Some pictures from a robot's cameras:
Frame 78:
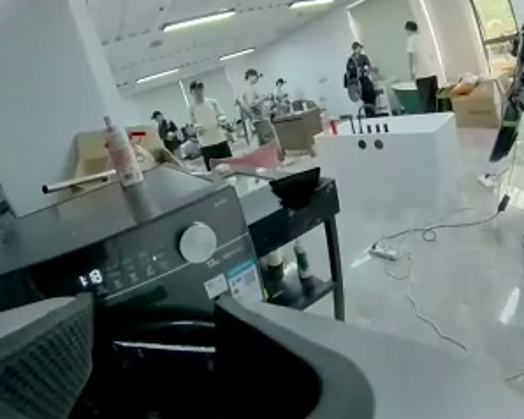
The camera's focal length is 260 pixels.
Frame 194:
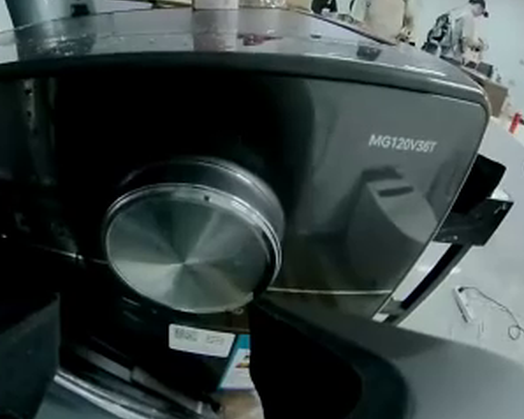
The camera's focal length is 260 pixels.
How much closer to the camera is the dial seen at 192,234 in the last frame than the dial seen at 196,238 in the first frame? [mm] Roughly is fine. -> 342 mm
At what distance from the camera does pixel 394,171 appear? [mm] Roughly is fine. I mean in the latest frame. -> 94 mm
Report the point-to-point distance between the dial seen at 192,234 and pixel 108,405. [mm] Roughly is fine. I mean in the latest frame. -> 198 mm
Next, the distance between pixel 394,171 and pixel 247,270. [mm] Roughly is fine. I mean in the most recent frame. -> 59 mm
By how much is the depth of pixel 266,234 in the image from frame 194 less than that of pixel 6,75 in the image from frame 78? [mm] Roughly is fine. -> 912 mm
